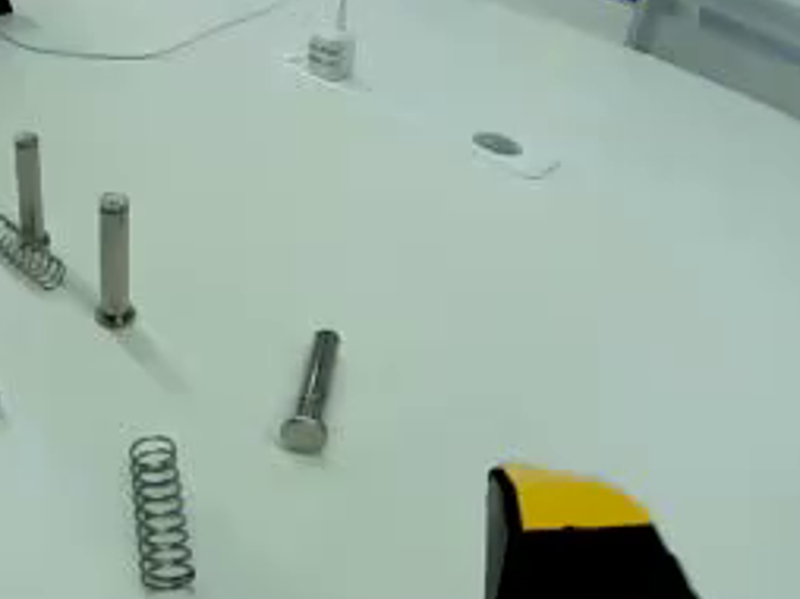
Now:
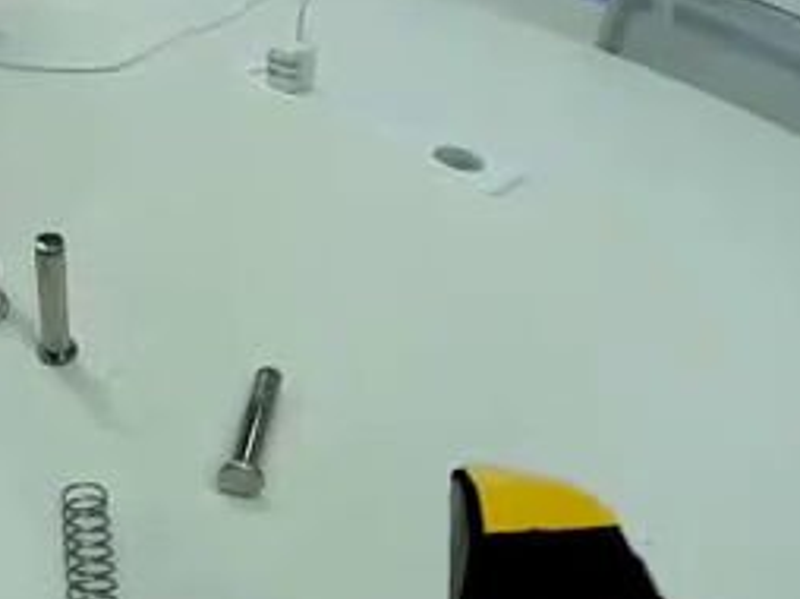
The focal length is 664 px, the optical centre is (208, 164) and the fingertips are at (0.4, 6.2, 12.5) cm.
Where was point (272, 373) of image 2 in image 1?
[330, 336]
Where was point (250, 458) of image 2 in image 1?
[314, 414]
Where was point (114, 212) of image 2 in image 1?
[165, 187]
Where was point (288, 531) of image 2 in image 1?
[346, 490]
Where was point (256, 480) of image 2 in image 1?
[320, 435]
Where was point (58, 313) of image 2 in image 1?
[118, 276]
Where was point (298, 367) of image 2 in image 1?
[351, 333]
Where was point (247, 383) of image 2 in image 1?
[307, 344]
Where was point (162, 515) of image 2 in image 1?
[225, 471]
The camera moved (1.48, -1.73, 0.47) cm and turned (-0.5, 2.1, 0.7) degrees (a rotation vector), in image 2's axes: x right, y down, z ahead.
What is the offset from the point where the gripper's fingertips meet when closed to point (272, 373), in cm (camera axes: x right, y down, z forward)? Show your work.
In image 1: (330, 336)
Lens distortion: small
With the camera's turn undone = (330, 336) rotated by (0.5, -2.1, -0.7) degrees = (307, 327)
Disparity in y = 327 - 373 = -46 px
Pixels from centre = 327 - 164 = 163 px
Depth = (focal length · move down - pixels from centre · move ahead) / disparity = (664 · (-1.73) - 163 · 0.47) / (-46) = (-1148.72 - 76.61) / (-46) = -1225.33 / (-46) = 26.6 cm
Right of the camera ≈ 2.7 cm
Down from the camera ≈ 8.7 cm
Offset = (right, down, depth) - fingertips = (2.7, 8.7, 26.6) - (0.4, 6.2, 12.5) = (2.3, 2.5, 14.1) cm
If I closed now, would that point be between the fingertips? no
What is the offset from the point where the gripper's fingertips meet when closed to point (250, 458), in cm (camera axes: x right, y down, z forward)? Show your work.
In image 1: (314, 414)
Lens distortion: too large to triangulate
Depth ≈ 21.7 cm
Right of the camera ≈ 1.5 cm
Down from the camera ≈ 10.3 cm
Offset = (right, down, depth) - fingertips = (1.5, 10.3, 21.7) - (0.4, 6.2, 12.5) = (1.1, 4.1, 9.2) cm
If I closed now, would that point be between the fingertips? no
